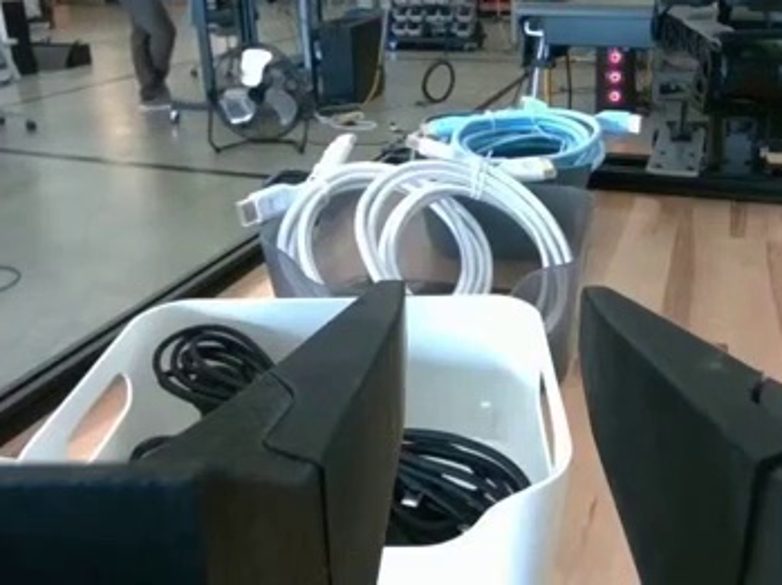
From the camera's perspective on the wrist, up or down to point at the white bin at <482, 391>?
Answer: Down
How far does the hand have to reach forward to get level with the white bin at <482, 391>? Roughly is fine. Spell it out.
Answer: Seventeen centimetres
